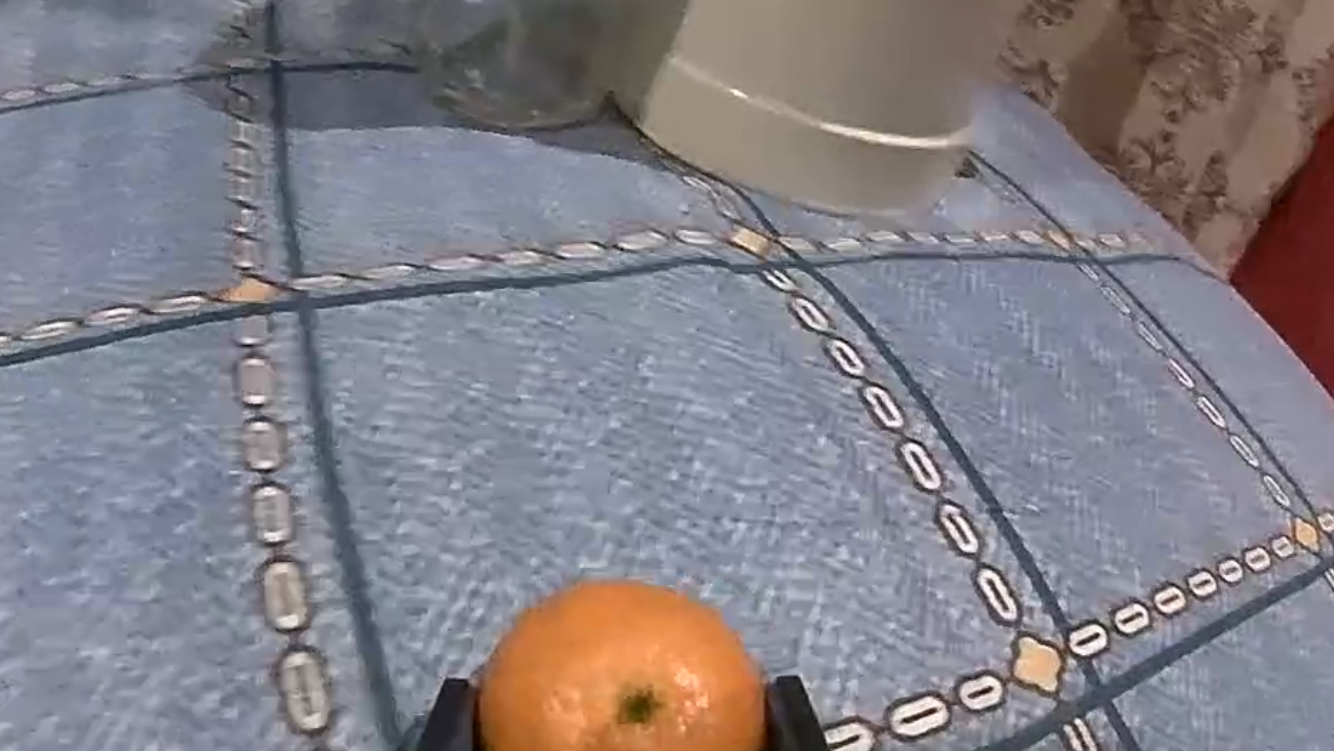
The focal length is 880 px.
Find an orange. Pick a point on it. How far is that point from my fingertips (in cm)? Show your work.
Where the fingertips would meet: at (618, 705), depth ≈ 13.1 cm
Orange: at (618, 697), depth ≈ 10.4 cm
Ahead = object depth − fingertip depth = 10.4 − 13.1 = -2.7 cm
Right of the fingertips ≈ 0.0 cm
Down from the fingertips ≈ -0.8 cm
Distance = √(ahead² + right² + down²) = √((-2.7)² + 0.0² + (-0.8)²) = 2.8 cm
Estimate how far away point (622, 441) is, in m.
0.170
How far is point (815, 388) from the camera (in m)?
0.189
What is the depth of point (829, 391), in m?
0.189
